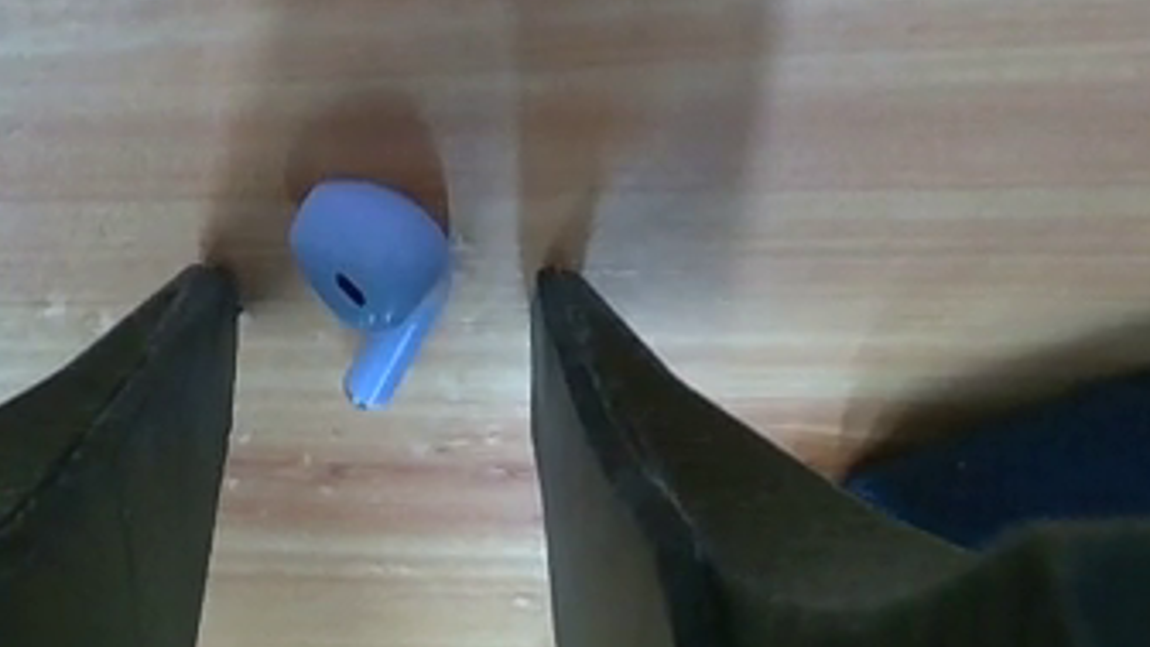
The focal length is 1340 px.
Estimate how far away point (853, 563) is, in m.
0.072
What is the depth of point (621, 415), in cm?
10.0
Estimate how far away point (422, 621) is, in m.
0.192
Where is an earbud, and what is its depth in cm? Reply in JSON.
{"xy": [367, 248], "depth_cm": 13.8}
